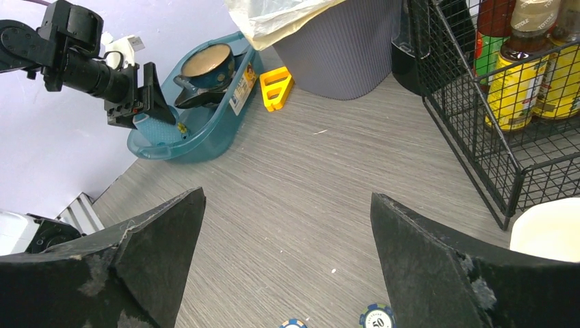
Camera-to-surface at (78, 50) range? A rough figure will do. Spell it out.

Seventeen inches.

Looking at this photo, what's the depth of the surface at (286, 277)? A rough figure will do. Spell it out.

Fifteen inches.

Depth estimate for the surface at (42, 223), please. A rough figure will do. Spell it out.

Seventeen inches.

